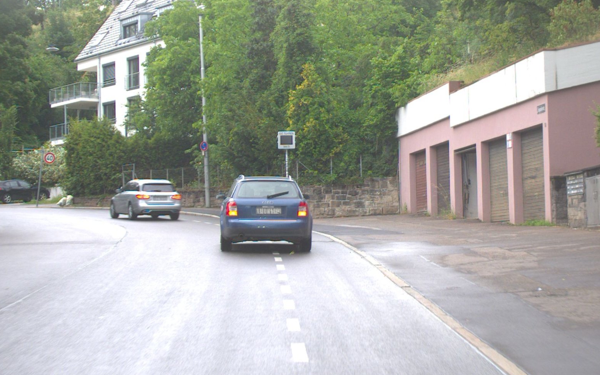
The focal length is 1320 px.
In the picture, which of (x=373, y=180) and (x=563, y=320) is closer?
(x=563, y=320)

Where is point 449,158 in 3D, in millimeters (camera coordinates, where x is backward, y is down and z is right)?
(-43746, -950, 4962)

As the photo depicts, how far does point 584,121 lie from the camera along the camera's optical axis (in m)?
32.1

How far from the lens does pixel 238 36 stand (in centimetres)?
5602

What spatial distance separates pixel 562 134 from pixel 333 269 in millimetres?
13770

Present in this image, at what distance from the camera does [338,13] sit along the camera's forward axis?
57.0 meters

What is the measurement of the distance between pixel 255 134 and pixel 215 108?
14.5 meters

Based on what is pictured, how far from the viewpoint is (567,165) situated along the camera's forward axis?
32.0 metres

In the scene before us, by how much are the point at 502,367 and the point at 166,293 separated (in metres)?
6.70

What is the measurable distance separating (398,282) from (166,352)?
284 inches

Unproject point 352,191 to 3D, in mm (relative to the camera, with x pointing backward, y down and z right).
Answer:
(-48507, 148, 1926)

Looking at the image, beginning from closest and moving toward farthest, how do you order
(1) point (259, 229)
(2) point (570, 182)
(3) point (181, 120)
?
(1) point (259, 229)
(2) point (570, 182)
(3) point (181, 120)

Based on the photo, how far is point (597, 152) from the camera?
32.1m

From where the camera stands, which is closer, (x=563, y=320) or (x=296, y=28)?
(x=563, y=320)

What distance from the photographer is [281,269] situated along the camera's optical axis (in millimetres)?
19717

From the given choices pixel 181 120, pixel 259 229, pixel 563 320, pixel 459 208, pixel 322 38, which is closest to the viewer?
pixel 563 320

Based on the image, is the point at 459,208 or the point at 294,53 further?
the point at 294,53

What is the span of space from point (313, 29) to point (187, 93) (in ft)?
61.7

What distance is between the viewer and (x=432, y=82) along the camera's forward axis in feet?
152

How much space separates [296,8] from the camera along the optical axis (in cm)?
5070

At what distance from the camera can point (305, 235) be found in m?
23.8

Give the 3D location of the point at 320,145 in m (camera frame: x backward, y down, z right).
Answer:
(-48.80, -1.55, 0.74)

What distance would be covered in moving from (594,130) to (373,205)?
17.0 meters
